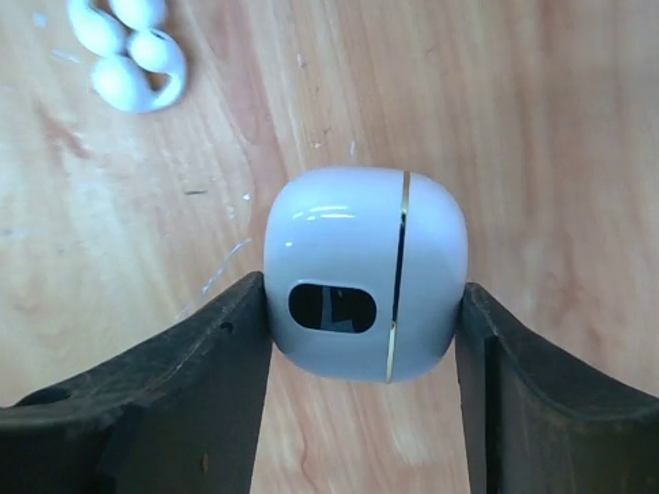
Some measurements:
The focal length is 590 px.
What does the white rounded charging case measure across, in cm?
4.2cm
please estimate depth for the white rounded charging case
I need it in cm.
12.0cm
